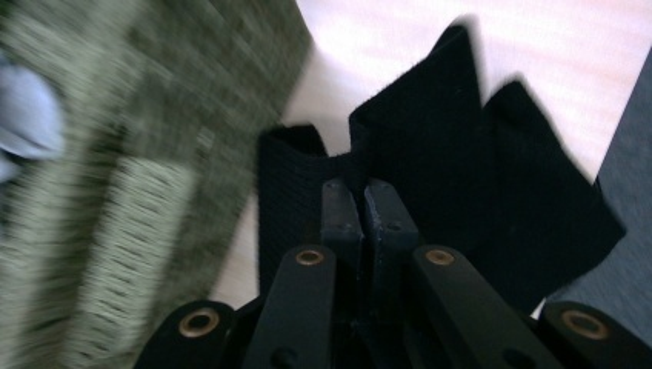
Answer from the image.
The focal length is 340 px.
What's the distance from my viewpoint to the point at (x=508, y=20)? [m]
About 0.17 m.

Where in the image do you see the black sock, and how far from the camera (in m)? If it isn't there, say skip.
(x=462, y=154), 0.16 m

